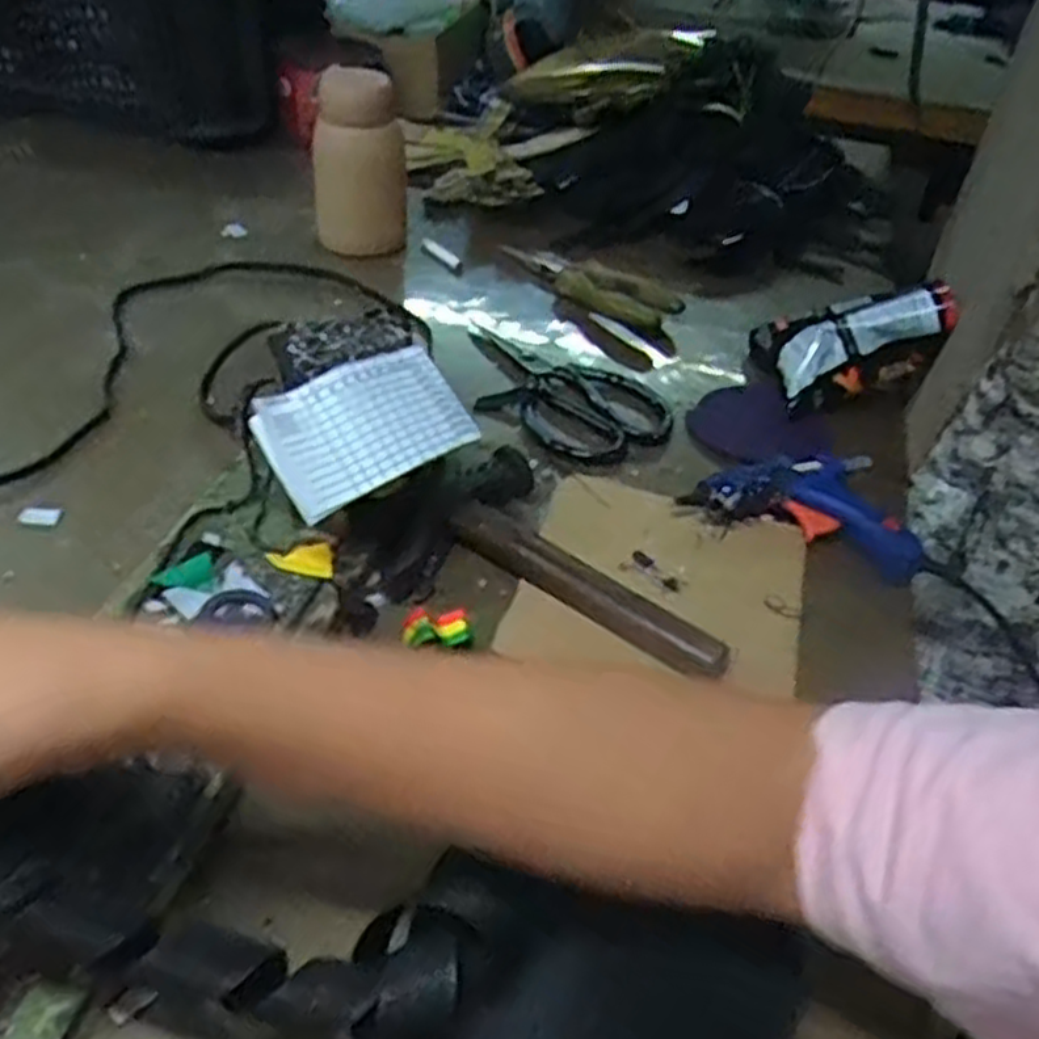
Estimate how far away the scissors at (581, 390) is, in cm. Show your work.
Edge pixels: (473, 342), (670, 409)
Physical size across the line of sight ≈ 14.6 cm
Size in the image = √((670 − 473)² + (409 − 342)²) = 208 px
Focal length ≈ 960 px
Distance from the camera = focal length × physical size ÷ size in the image = 960 × 14.6 ÷ 208 = 67.4 cm
